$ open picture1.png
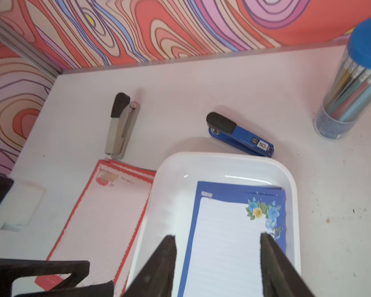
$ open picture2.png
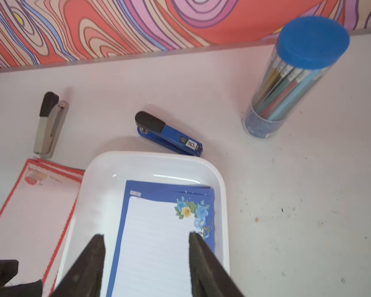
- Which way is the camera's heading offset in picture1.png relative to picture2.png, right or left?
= left
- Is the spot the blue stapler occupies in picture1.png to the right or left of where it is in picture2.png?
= right
